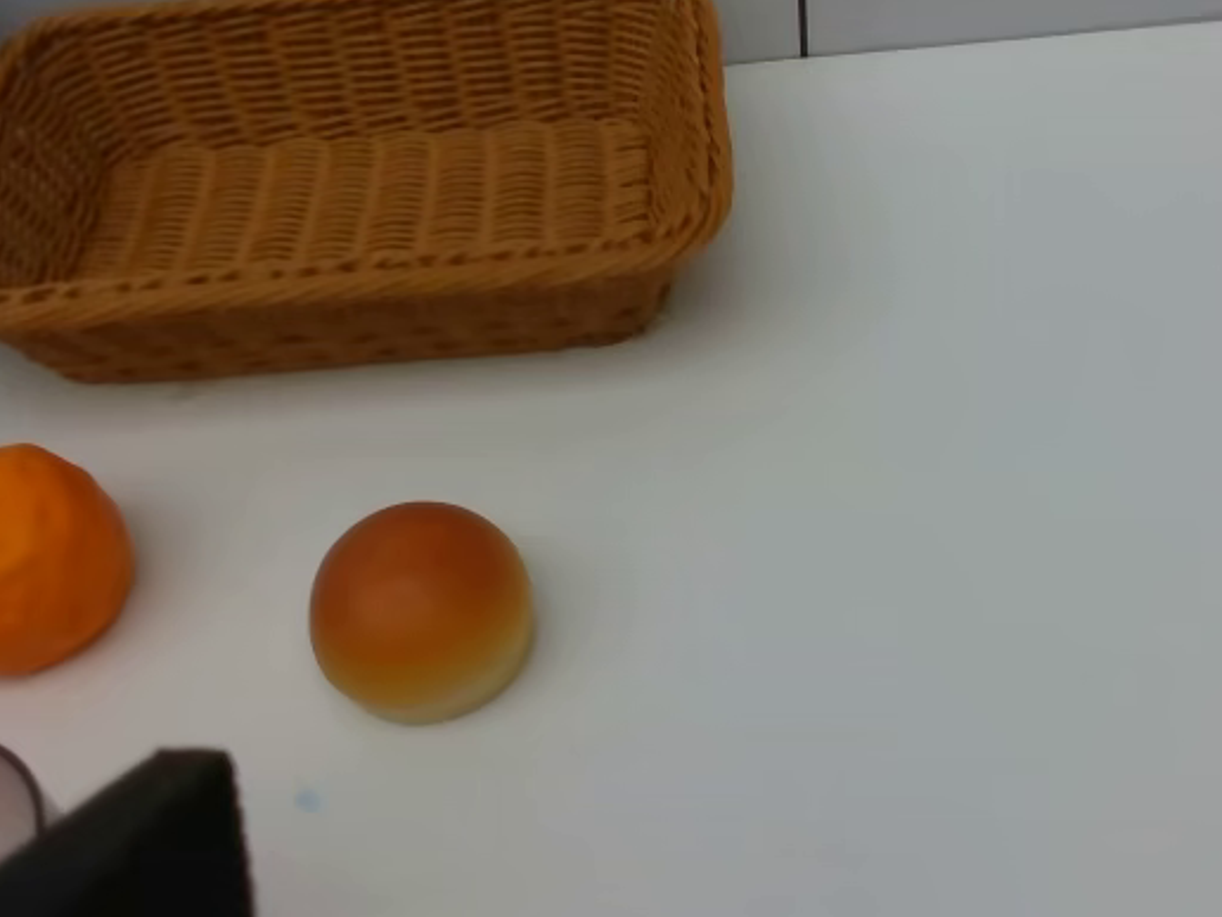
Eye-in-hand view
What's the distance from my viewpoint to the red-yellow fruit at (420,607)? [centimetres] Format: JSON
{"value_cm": 40.5}
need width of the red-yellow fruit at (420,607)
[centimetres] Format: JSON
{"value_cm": 6.4}
